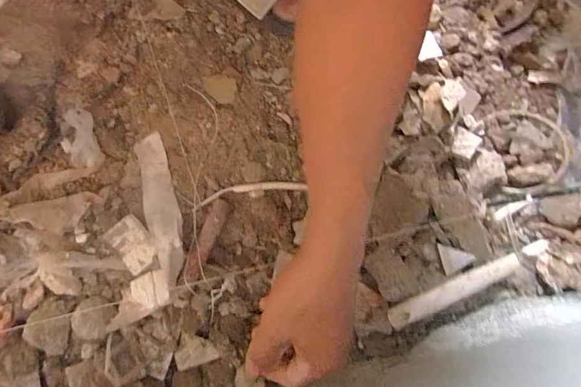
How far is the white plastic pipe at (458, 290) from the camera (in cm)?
38.6
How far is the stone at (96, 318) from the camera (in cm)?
37.4
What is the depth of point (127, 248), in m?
0.382
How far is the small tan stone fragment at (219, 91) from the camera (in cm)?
45.3
